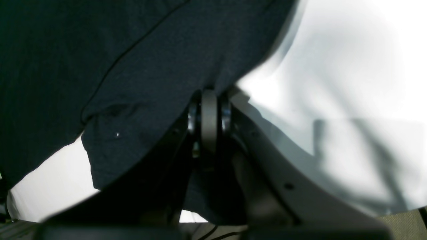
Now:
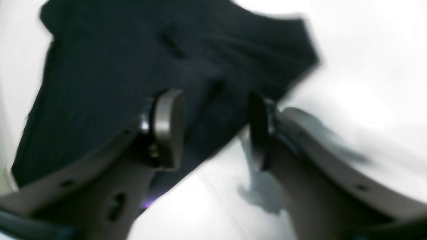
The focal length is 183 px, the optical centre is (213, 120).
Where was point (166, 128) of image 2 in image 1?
moved
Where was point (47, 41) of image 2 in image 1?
out of view
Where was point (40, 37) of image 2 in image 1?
out of view
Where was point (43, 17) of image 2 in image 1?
out of view
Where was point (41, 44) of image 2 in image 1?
out of view
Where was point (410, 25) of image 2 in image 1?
out of view
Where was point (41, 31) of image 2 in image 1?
out of view
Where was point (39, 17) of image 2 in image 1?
out of view
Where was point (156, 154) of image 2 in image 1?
on the gripper
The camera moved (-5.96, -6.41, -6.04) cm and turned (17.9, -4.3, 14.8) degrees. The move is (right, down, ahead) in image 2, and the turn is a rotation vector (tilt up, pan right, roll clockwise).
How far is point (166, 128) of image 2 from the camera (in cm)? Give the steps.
Same point in image 1: it moved, so can't triangulate
Estimated depth ≈ 8.3 cm
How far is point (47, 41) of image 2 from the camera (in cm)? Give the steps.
Same point in image 1: out of view, so can't triangulate
Estimated depth ≈ 35.8 cm
